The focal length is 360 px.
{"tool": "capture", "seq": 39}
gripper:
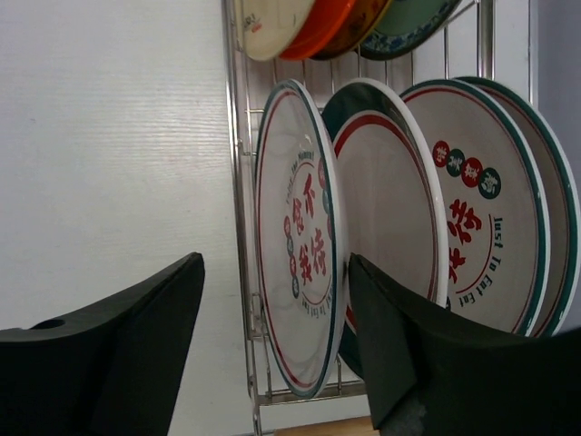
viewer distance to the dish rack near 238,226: 0.356 m
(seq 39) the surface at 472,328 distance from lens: 0.076 m
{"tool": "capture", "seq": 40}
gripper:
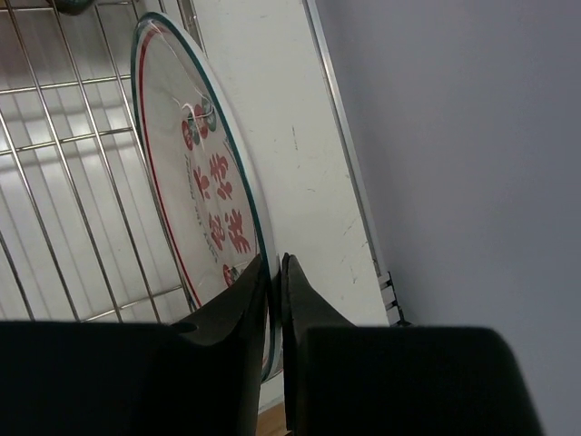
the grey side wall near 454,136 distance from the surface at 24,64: 0.356 m
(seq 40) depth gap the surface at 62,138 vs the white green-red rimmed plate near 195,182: 0.090 m
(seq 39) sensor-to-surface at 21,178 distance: 0.328 m
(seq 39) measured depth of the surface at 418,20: 0.260 m
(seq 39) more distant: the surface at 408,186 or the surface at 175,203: the surface at 175,203
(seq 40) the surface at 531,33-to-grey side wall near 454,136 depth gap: 0.081 m
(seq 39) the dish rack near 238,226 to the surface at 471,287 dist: 0.217 m
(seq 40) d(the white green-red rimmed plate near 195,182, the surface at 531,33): 0.253 m
